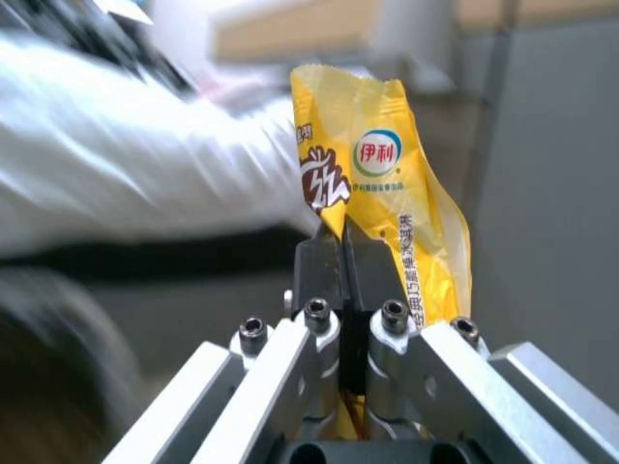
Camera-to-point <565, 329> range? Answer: The camera is 91.9cm from point <565, 329>.
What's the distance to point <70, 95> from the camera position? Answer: The camera is 58.0cm from point <70, 95>.
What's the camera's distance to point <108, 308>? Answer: It's 69.3cm away.
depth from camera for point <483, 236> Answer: Estimated at 109.3cm.
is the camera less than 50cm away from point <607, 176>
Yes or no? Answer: No
